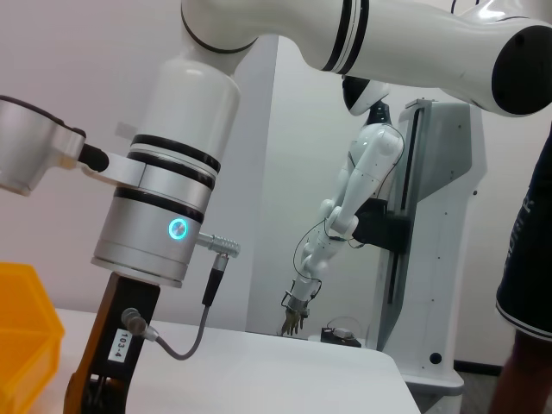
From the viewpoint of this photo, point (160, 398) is 0.51 metres away.
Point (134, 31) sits 0.74 metres from the camera.
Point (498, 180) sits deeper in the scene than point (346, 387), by 2.05 metres.
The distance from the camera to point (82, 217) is 0.76 metres.
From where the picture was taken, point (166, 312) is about 0.77 metres away.
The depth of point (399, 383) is 0.62 metres.
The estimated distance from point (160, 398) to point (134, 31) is 0.50 metres.
